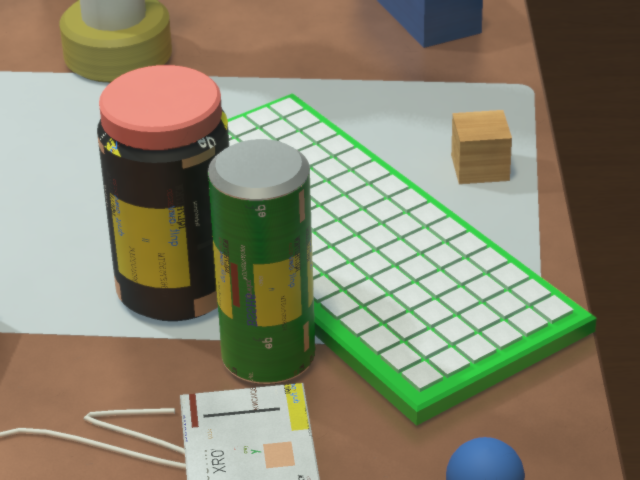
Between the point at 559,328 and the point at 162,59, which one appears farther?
the point at 162,59

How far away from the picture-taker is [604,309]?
2.418m

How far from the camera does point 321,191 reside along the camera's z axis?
3.534 feet

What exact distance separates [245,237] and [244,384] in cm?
10.6

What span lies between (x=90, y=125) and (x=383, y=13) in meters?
0.251

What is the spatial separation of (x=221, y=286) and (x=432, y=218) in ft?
0.582

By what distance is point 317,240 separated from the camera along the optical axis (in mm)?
1037

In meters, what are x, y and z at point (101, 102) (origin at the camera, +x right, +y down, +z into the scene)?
(-0.120, -0.075, 0.944)

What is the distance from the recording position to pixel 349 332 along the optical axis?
97.2cm

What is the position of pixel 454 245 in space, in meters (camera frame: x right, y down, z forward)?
(0.080, 0.003, 1.030)

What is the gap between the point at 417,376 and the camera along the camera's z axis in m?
0.937

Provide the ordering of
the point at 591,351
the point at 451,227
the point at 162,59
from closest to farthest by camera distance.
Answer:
the point at 591,351 → the point at 451,227 → the point at 162,59

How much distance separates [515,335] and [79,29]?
1.382 feet

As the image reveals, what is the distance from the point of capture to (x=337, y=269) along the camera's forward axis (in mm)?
1014

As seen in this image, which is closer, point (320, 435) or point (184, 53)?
point (320, 435)

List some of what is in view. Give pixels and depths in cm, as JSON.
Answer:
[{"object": "can", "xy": [263, 259], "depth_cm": 90.2}, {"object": "jar", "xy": [161, 188], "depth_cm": 94.1}]

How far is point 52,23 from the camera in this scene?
4.221 ft

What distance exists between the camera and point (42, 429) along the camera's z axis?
0.931 m
